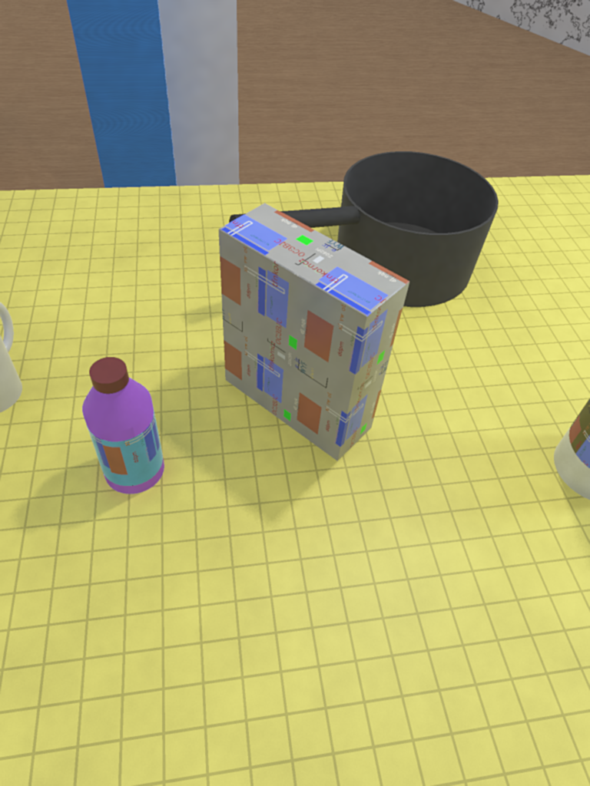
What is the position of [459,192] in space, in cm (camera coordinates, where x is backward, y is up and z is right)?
(-83.0, 28.3, 23.2)

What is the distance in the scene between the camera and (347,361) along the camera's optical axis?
50.9cm

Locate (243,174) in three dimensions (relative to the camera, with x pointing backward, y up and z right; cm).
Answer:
(-231.9, 86.1, -20.1)

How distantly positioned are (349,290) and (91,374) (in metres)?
0.221

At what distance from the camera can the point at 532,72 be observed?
317.8cm

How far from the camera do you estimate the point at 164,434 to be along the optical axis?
62.4cm

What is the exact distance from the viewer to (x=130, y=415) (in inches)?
19.68

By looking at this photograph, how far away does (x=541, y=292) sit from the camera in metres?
0.820

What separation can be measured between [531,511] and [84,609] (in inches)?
16.96

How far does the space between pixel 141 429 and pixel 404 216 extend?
0.570m

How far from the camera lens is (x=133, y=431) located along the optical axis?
508 mm

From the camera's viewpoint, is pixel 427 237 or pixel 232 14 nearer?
pixel 427 237

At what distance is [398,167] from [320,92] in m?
2.318

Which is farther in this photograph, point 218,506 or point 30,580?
point 218,506

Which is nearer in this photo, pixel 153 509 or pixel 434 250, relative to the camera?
pixel 153 509

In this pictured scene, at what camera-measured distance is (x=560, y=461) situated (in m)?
0.617

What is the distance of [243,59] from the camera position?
3.062 metres
